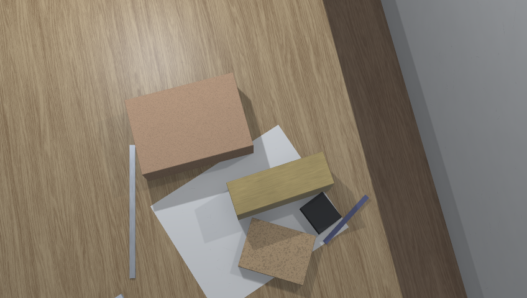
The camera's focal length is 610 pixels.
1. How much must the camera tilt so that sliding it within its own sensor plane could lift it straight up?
about 77°
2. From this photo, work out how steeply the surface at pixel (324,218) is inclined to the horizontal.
about 0°
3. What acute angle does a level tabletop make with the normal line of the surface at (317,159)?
about 90°
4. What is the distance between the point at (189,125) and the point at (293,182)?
about 23 centimeters
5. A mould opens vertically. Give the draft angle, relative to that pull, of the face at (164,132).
about 90°
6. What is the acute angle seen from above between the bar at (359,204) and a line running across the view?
about 47°
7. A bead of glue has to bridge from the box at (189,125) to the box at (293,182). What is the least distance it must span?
about 6 centimeters
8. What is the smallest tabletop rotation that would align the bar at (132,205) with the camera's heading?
about 5°
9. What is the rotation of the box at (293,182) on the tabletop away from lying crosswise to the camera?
about 18°
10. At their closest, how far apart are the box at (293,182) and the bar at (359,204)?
about 6 centimeters
